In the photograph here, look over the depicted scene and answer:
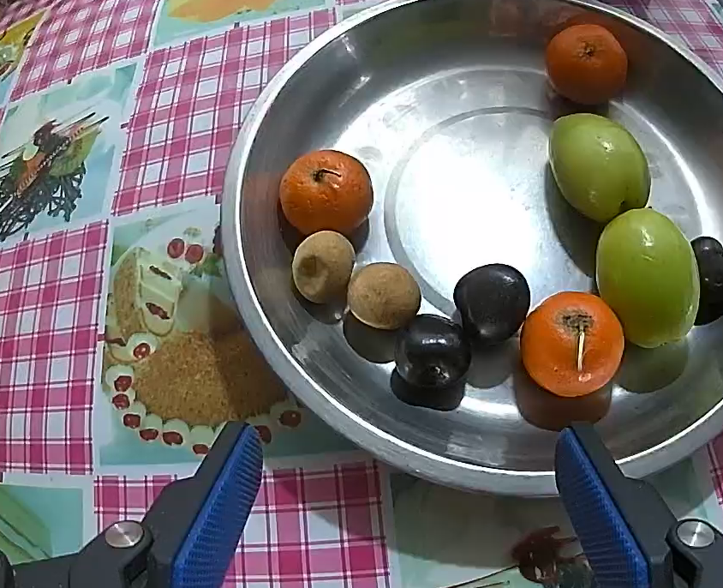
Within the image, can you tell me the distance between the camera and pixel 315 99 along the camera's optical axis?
22.8 centimetres

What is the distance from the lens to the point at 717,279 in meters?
0.170

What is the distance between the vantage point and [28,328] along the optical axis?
0.228m

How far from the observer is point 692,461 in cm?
15.9

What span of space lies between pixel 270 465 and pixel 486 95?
0.193 meters

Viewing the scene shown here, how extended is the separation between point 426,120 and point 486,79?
4.1cm

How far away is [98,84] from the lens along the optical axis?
289 millimetres

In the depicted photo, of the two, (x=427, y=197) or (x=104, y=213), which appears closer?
(x=427, y=197)

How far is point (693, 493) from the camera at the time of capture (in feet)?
0.504

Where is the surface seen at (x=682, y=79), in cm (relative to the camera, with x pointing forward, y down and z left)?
(20.2, -10.4, -15.1)

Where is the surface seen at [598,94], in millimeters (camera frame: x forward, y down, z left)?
(211, -92, -107)

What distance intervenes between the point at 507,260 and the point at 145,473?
171 millimetres

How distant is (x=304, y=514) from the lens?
179 mm

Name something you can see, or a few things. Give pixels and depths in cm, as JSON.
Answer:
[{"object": "orange", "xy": [326, 192], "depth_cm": 19.6}, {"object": "steel bowl", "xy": [322, 109], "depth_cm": 23.1}, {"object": "shiny green fruit", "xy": [646, 276], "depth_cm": 16.0}]

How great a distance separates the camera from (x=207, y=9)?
0.971ft

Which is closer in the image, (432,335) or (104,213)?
(432,335)

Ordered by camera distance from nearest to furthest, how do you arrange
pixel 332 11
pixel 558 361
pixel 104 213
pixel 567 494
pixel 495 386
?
pixel 567 494, pixel 558 361, pixel 495 386, pixel 104 213, pixel 332 11

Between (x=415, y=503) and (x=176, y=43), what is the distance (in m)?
0.292
